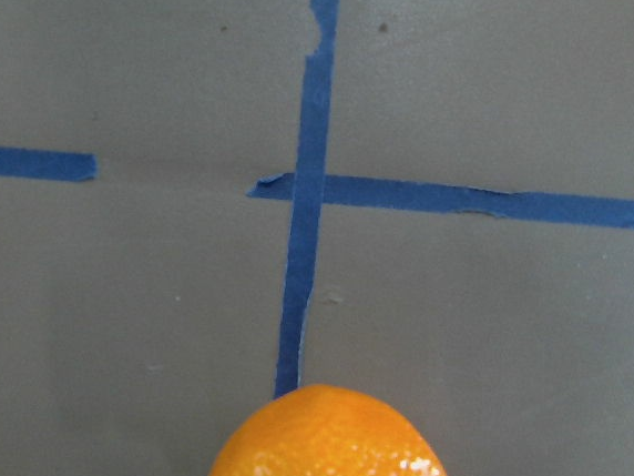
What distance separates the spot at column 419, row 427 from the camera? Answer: 17.3 centimeters.
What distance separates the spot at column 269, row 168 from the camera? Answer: 17.4 centimeters.
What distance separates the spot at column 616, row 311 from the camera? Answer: 17.6 centimeters.
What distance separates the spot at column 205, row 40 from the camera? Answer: 17.4 centimeters.
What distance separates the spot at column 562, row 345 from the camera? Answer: 17.6 centimeters.
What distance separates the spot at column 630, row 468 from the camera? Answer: 17.5 centimeters.
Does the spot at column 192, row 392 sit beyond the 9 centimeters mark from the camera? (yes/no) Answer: Yes.
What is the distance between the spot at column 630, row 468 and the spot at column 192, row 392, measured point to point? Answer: 14.9 centimeters.
